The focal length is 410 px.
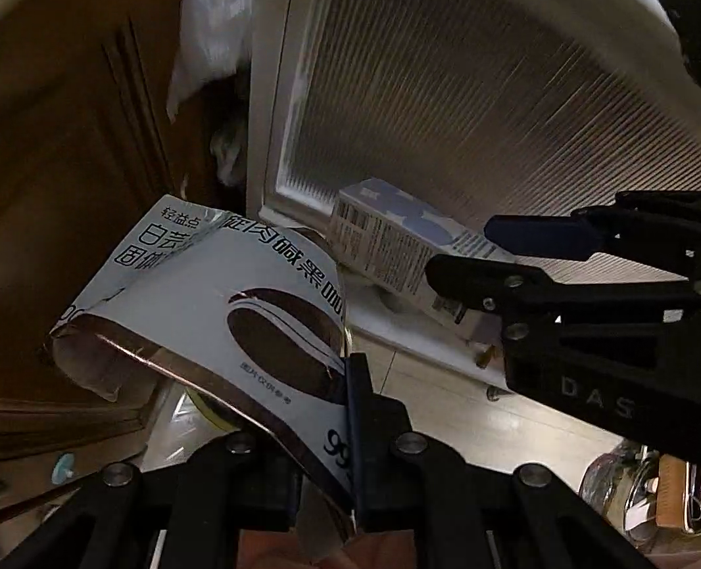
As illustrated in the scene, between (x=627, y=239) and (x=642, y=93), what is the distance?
0.097 m

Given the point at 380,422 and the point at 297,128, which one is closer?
the point at 380,422

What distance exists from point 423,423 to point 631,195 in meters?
0.831

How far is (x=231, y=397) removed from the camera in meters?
0.083

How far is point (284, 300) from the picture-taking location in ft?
0.384

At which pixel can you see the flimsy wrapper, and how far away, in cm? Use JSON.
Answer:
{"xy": [235, 316], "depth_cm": 10.3}

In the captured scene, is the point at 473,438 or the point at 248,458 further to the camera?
the point at 473,438

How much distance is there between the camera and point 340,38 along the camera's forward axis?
20.9 cm

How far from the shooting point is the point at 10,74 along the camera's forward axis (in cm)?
10.1

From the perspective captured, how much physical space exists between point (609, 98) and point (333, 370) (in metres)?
0.203

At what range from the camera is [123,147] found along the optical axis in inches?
8.75

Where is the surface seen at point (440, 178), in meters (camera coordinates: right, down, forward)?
(0.070, -0.081, 0.300)

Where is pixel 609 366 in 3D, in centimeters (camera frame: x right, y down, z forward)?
(5.9, 1.9, 7.8)

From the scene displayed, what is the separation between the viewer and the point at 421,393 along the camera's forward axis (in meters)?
0.910

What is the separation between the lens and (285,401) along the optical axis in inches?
3.58

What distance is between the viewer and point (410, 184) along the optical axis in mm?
326

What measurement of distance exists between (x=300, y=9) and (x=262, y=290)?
0.577 ft

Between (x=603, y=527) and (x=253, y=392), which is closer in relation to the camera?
(x=603, y=527)
